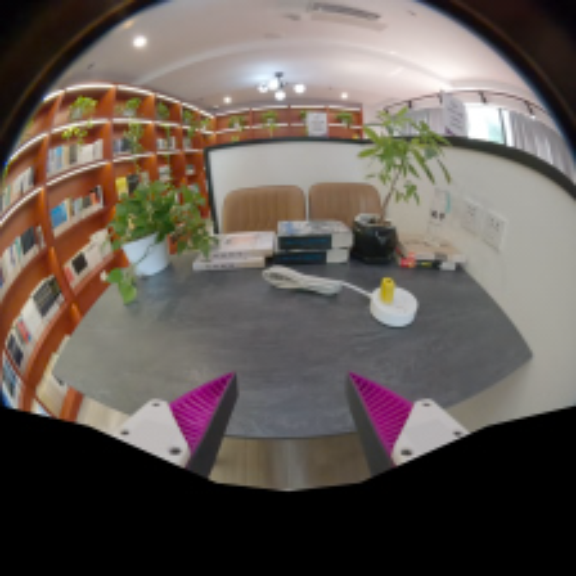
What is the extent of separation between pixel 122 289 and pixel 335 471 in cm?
106.1

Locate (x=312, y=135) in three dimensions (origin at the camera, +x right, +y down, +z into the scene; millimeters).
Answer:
(173, -1101, 1349)

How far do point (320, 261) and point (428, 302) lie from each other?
1.012ft

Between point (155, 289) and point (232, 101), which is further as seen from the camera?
point (232, 101)

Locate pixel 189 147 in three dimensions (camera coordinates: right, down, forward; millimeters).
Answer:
(-1682, -2358, 2981)

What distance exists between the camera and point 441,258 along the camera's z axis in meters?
0.554

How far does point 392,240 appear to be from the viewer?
56.5 cm

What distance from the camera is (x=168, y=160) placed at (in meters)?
2.434

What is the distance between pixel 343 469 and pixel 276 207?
4.191 ft

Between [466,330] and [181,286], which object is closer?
[466,330]

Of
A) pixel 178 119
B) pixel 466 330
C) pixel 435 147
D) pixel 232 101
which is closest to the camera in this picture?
pixel 466 330

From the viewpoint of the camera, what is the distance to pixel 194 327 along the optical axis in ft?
1.389

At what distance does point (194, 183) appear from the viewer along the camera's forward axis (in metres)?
3.502

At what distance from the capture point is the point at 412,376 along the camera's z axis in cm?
29.8

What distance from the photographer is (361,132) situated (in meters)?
3.745

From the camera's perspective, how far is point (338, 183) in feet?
3.539

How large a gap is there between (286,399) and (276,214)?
3.075 ft

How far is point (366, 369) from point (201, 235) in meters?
0.549

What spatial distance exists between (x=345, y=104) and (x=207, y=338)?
5137mm

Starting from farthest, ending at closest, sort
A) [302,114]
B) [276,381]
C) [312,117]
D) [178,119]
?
[302,114], [178,119], [312,117], [276,381]

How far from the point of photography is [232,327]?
0.422 meters

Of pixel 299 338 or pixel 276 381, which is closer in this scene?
pixel 276 381

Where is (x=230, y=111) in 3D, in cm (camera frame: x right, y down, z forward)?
(-124.3, -373.5, 355.5)
